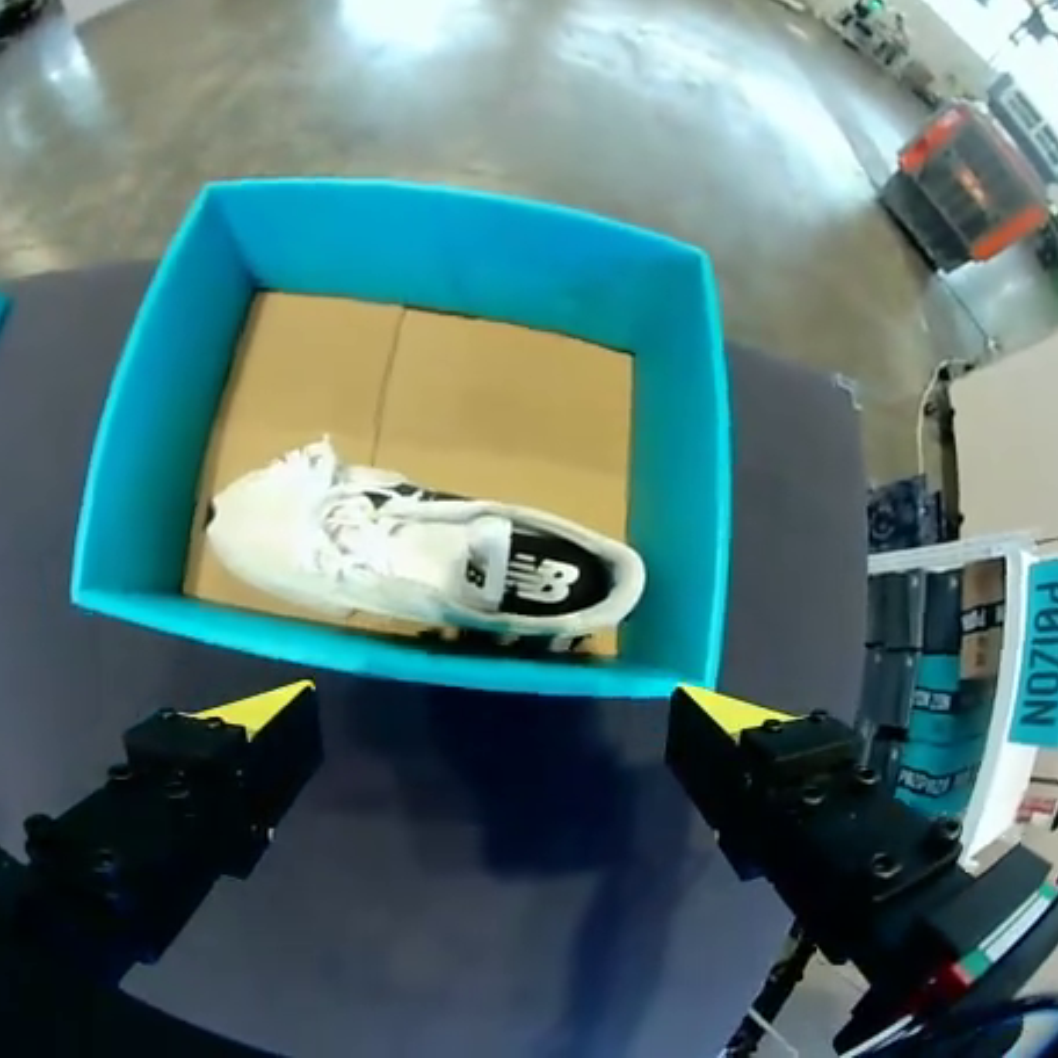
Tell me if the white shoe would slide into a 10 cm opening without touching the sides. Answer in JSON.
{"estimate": true}
